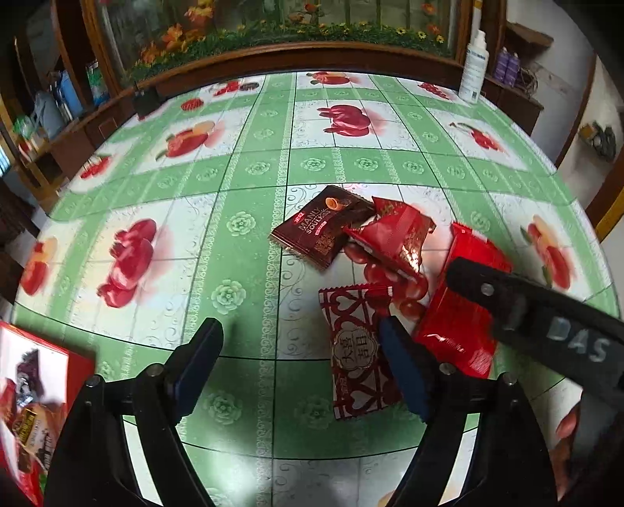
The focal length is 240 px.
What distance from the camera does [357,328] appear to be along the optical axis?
0.393ft

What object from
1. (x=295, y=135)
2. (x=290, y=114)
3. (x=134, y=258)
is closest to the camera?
(x=134, y=258)

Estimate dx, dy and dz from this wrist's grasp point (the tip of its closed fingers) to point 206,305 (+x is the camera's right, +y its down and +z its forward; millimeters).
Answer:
(-60, -3, 12)

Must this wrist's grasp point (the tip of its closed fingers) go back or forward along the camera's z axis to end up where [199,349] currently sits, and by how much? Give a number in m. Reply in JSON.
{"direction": "back", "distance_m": 0.043}

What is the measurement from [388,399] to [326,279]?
3.13 inches

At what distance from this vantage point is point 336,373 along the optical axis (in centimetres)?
11.1

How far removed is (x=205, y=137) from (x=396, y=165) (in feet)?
0.74

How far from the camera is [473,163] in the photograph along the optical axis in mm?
207

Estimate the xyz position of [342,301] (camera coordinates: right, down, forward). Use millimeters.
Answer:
(23, 25, 130)

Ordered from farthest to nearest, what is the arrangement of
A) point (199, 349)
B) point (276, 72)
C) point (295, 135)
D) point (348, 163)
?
point (276, 72)
point (295, 135)
point (348, 163)
point (199, 349)

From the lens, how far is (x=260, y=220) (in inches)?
6.93

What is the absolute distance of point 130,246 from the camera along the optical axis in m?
0.17

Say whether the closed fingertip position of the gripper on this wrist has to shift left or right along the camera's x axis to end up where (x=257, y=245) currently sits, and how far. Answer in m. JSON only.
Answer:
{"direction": "left", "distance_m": 0.029}

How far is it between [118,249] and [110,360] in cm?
10.1

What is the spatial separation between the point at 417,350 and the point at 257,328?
88 mm

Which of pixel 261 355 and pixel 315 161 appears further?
pixel 315 161

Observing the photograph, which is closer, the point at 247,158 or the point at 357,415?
the point at 357,415

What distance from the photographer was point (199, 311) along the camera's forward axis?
141mm

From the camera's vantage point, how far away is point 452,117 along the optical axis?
0.27 meters

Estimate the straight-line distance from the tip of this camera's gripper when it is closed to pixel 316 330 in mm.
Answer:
12

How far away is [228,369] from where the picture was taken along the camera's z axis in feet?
0.40

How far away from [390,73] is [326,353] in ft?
1.78

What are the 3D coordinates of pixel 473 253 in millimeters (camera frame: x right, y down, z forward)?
(119, -2, 135)

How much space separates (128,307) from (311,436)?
0.501ft

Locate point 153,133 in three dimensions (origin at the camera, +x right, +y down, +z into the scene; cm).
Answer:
(-23.7, -19.9, 29.9)

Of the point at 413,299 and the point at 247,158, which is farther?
the point at 247,158

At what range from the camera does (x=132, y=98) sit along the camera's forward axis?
12.94 inches
